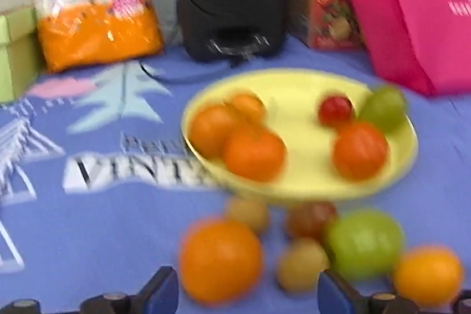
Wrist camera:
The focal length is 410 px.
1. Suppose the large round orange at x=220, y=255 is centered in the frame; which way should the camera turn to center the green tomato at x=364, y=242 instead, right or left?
Right
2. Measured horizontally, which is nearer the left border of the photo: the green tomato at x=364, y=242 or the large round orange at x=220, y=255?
The large round orange
